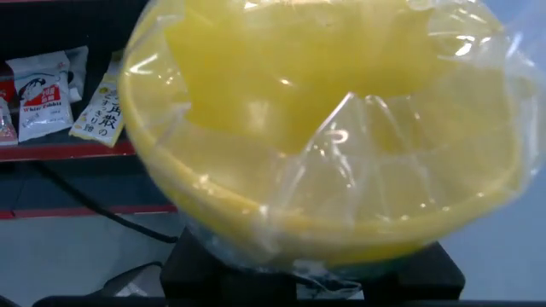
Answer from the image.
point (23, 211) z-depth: 1065 mm
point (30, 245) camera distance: 1078 mm
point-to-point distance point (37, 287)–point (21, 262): 122 mm
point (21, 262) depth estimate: 1060 mm
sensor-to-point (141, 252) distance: 1057 mm
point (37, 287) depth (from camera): 1029 mm
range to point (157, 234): 1073 mm
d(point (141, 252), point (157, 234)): 85 mm
